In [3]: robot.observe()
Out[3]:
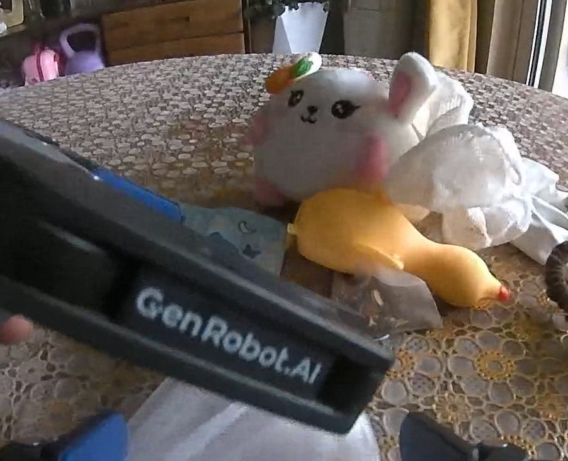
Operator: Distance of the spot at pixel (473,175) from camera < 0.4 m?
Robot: yes
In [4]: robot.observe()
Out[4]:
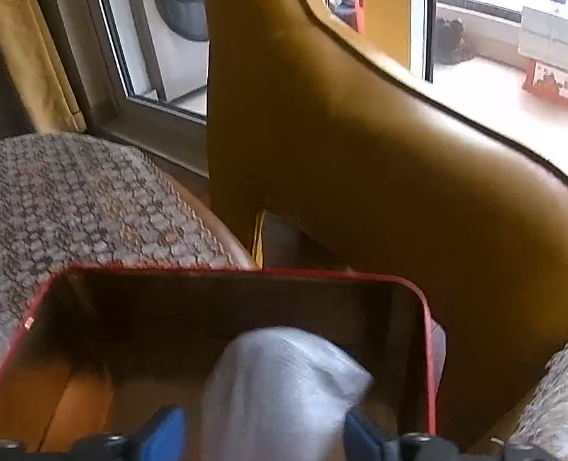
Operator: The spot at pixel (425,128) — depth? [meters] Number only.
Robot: 0.491
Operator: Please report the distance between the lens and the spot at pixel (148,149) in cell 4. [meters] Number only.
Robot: 1.415
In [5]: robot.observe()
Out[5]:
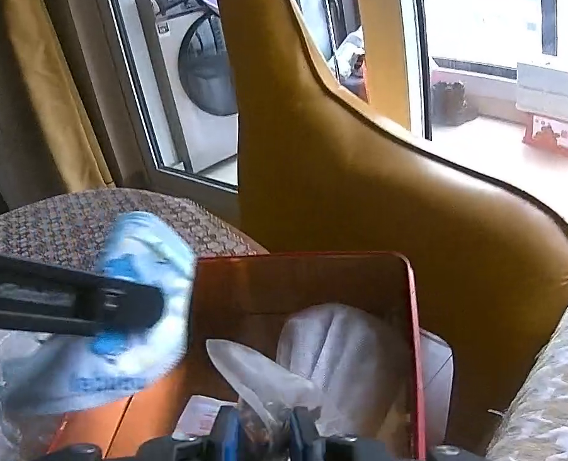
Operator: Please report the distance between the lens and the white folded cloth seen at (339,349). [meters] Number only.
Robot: 0.257
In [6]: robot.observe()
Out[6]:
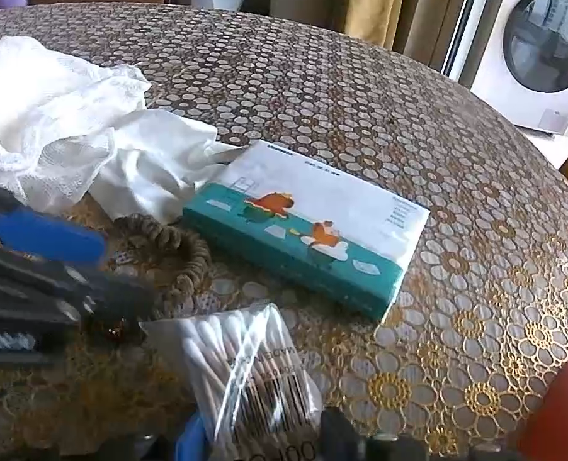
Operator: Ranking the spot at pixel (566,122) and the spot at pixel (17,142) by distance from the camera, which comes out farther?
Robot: spot at pixel (566,122)
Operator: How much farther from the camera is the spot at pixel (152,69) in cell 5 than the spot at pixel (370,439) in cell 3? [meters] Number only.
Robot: 1.495
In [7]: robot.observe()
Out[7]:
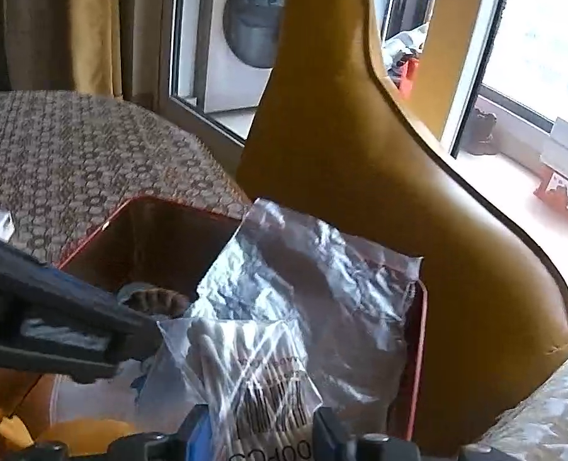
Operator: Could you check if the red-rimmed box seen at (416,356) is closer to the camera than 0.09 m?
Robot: no
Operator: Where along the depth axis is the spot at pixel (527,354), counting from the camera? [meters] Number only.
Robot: 0.458
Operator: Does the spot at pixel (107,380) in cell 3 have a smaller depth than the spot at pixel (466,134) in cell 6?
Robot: yes
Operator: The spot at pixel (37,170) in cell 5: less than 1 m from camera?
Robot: no
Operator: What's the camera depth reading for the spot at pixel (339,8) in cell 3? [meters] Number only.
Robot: 1.730
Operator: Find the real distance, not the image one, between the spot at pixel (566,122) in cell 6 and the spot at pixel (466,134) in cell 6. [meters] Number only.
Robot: 1.785
